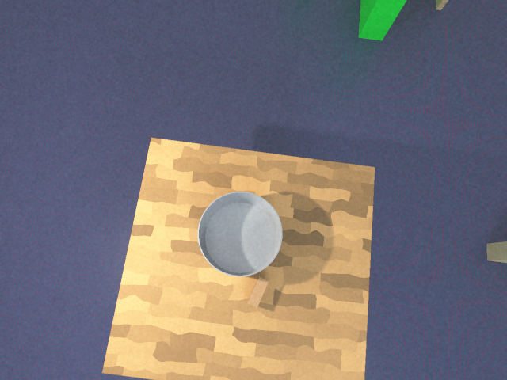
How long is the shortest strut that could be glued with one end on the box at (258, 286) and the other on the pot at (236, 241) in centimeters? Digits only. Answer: 1.6
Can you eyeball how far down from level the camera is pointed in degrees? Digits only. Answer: 77
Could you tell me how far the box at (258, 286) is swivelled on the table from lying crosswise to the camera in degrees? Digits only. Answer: 66
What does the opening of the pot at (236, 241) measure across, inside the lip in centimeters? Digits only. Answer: 21.7
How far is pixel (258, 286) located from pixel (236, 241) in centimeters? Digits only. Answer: 14.6
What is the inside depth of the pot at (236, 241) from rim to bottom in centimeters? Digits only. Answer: 11.7
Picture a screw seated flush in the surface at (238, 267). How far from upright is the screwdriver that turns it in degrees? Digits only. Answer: 1
